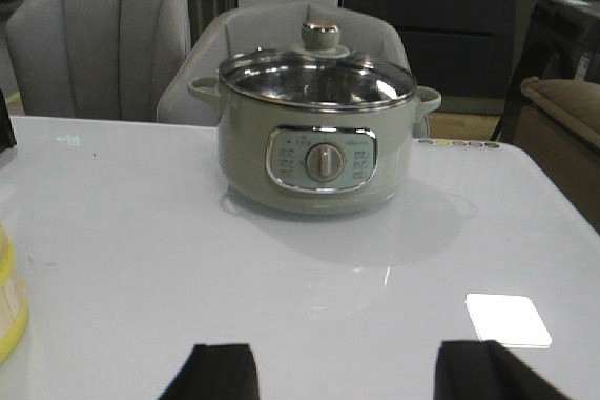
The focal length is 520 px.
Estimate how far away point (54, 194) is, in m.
0.62
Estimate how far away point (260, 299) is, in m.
0.48
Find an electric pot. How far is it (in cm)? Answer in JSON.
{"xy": [318, 116], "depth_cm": 53.4}
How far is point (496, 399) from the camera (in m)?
0.09
